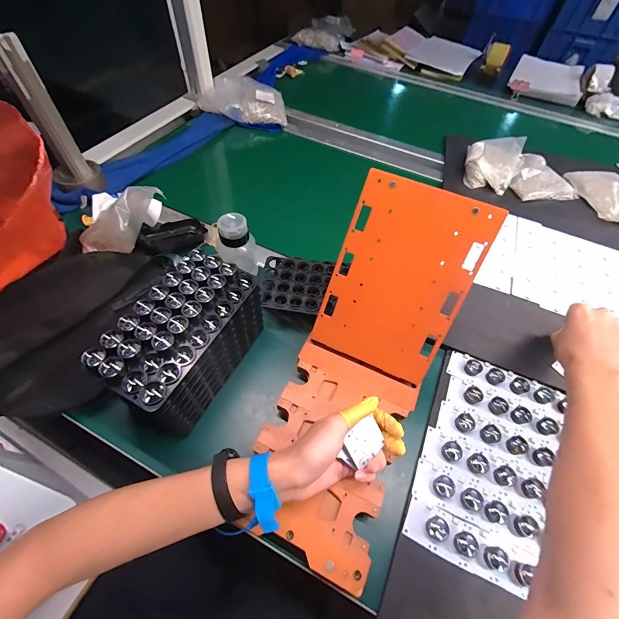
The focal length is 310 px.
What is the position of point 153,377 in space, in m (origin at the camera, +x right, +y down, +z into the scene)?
(-0.162, 0.070, 0.323)

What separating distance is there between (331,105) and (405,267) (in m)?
1.128

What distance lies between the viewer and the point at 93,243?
0.537m

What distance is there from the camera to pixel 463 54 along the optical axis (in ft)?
3.637

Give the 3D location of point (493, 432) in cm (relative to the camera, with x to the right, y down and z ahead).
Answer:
(24.2, 16.2, 40.9)

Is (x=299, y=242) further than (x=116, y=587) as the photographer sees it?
Yes

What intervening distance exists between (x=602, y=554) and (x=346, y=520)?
8.37 inches

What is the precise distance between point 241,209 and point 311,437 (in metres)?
0.916

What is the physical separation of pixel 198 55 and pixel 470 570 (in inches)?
48.25

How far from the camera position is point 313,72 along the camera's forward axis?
1131 mm

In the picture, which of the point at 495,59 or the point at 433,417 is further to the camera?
the point at 495,59

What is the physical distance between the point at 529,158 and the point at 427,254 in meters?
0.669

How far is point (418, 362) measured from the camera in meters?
0.403

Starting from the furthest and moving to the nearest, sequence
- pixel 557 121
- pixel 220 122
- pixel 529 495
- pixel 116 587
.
1. pixel 557 121
2. pixel 220 122
3. pixel 116 587
4. pixel 529 495

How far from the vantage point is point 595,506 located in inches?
9.50

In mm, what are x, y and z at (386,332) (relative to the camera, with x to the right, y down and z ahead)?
(101, 30, 408)

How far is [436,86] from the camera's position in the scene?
1.063m

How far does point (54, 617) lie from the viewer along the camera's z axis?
46.0 centimetres

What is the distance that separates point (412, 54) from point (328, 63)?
0.971ft

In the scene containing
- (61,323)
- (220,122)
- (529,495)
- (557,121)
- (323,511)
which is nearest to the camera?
(323,511)

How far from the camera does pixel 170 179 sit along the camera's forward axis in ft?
2.470

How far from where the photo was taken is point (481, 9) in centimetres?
183.3

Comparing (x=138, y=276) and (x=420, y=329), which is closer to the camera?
(x=420, y=329)
